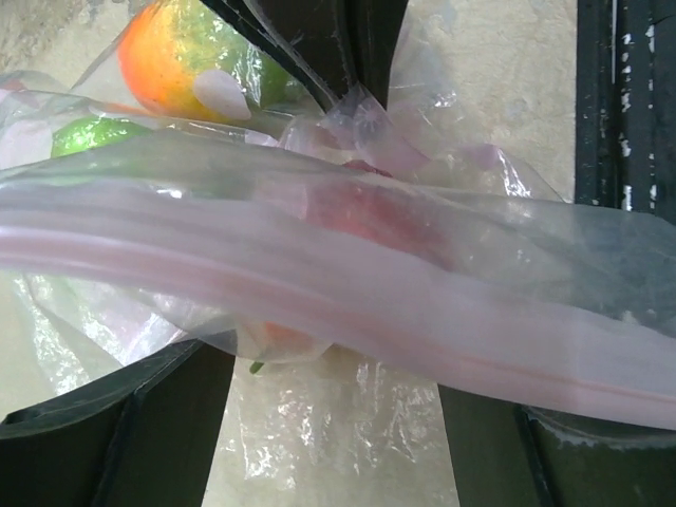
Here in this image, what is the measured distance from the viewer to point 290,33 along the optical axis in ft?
0.334

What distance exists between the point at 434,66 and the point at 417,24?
25 millimetres

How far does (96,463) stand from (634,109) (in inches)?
7.80

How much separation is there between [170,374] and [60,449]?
36mm

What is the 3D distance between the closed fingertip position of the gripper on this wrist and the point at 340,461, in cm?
6.4

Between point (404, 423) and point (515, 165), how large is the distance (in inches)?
4.37

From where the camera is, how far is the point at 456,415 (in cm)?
11.4

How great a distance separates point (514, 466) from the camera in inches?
2.87

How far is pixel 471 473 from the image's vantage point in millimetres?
100

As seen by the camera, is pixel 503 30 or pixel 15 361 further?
pixel 15 361

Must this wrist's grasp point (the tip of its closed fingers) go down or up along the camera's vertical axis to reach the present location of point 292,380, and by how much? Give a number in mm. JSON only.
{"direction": "down", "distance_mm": 29}

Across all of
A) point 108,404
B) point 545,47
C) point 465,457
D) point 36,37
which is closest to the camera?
point 108,404

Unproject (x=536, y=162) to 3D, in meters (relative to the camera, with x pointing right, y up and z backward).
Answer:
(0.079, 0.037, -0.179)

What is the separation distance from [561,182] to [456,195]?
0.133 ft

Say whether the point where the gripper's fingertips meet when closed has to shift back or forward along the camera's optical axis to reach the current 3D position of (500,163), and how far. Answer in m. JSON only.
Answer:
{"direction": "forward", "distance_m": 0.034}

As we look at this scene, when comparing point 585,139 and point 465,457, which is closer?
point 465,457

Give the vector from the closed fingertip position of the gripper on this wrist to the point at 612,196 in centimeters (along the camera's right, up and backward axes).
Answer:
(10.3, 4.6, -1.7)

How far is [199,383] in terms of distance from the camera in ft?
0.378

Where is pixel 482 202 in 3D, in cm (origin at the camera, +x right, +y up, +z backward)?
(5.6, 2.0, -17.6)

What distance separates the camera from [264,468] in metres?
0.189

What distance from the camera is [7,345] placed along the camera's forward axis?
0.256m

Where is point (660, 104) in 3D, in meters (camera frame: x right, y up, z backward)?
(0.120, 0.056, -0.164)

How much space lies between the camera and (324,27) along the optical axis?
0.344ft

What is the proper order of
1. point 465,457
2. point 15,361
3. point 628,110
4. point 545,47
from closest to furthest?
point 465,457, point 628,110, point 545,47, point 15,361

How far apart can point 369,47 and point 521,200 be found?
0.296ft

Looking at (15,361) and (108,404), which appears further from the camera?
(15,361)

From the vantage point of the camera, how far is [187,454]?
10.7 centimetres
